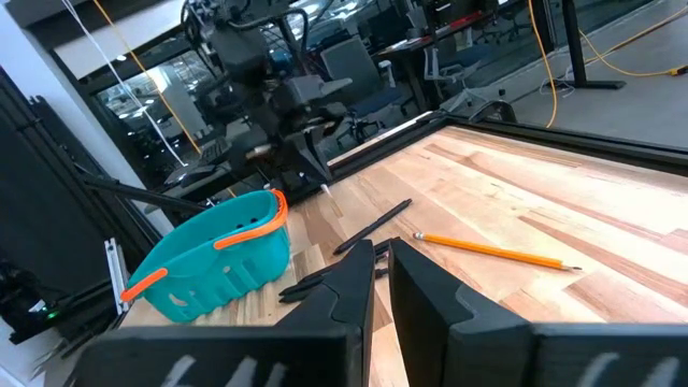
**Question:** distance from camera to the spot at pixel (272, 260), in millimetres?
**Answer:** Around 485 mm.

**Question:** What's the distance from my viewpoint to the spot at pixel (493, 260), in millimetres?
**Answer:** Around 354 mm.

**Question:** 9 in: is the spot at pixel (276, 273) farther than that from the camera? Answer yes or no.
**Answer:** Yes.

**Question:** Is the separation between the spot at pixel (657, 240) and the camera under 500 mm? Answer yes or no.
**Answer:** Yes.

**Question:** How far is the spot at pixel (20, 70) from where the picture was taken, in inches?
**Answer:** Around 108.4 in.

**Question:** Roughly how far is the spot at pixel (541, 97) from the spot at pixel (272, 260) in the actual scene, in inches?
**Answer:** Around 151.3 in.

